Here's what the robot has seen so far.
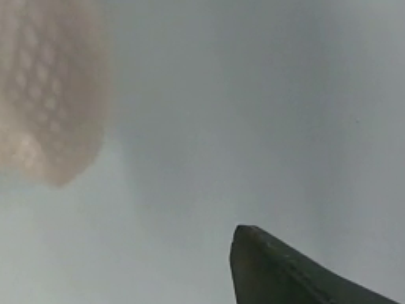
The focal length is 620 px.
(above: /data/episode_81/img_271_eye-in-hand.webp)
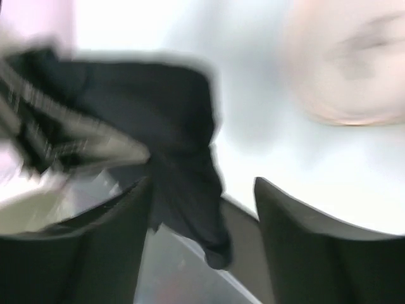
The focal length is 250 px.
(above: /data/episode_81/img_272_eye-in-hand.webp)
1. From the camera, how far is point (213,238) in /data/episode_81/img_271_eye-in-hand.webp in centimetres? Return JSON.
{"value_cm": 23.5}
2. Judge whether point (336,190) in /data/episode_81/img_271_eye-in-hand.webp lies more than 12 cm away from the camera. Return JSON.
{"value": true}
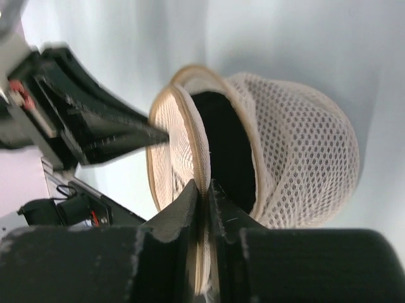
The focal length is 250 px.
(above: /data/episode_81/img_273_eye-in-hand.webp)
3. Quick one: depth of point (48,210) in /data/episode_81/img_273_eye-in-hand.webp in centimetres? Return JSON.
{"value_cm": 51.3}
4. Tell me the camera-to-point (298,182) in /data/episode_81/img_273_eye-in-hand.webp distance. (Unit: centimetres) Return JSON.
{"value_cm": 16.7}
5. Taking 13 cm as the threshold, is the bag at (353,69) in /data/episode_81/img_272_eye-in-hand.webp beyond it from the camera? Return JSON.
{"value": true}
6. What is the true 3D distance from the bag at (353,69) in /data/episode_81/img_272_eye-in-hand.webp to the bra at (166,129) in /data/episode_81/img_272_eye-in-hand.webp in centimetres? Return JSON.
{"value_cm": 20.3}
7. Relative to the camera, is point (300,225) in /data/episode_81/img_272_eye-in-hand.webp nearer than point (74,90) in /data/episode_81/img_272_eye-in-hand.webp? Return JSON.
{"value": true}
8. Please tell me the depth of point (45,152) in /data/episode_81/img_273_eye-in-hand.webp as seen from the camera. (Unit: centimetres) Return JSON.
{"value_cm": 21.3}
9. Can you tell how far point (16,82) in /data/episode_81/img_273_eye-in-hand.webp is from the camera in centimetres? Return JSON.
{"value_cm": 18.3}
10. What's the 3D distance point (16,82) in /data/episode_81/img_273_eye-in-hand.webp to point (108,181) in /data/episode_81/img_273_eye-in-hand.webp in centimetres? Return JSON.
{"value_cm": 37.2}
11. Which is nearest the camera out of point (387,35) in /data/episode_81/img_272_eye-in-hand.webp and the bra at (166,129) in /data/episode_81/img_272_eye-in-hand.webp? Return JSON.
{"value": "bra at (166,129) in /data/episode_81/img_272_eye-in-hand.webp"}
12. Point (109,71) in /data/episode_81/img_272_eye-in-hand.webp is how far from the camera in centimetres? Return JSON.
{"value_cm": 18.8}
